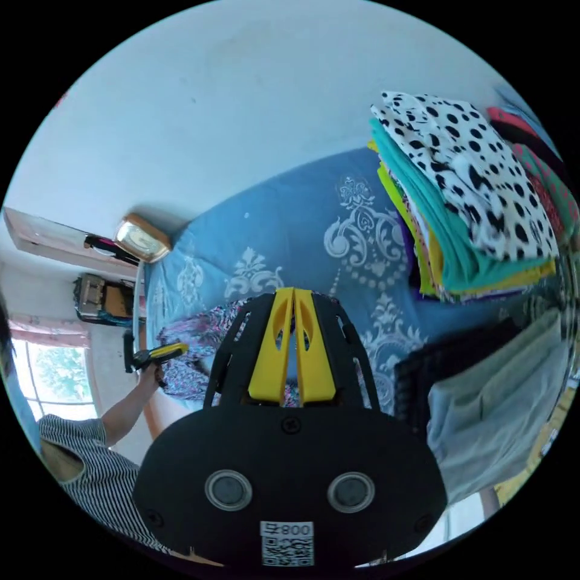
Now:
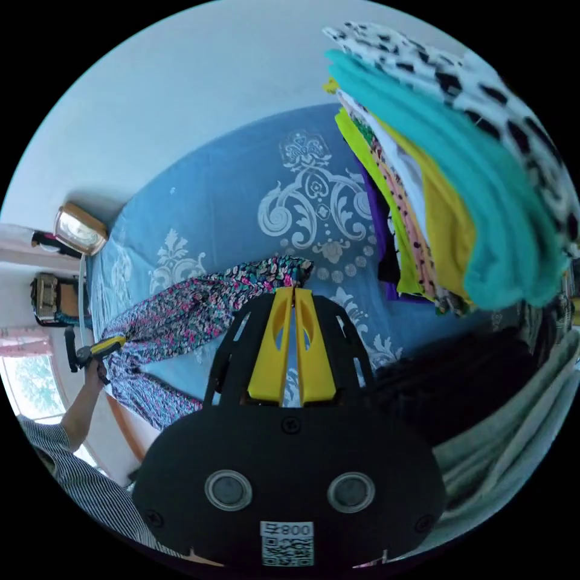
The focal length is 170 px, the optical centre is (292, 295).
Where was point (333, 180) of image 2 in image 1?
[376, 217]
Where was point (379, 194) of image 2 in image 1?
[408, 229]
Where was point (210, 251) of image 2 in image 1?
[285, 266]
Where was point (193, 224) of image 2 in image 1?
[269, 244]
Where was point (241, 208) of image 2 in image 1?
[310, 235]
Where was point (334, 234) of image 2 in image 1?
[379, 256]
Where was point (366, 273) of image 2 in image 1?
[401, 283]
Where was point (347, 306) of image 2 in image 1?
[388, 306]
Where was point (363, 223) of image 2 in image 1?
[398, 248]
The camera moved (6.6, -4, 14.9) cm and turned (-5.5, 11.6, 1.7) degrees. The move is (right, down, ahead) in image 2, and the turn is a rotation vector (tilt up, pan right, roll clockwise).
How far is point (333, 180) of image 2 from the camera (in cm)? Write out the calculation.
In image 1: (376, 217)
Lens distortion: too large to triangulate
Estimated depth ≈ 30.8 cm
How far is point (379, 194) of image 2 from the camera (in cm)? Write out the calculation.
In image 1: (408, 229)
Lens distortion: too large to triangulate
Estimated depth ≈ 23.9 cm
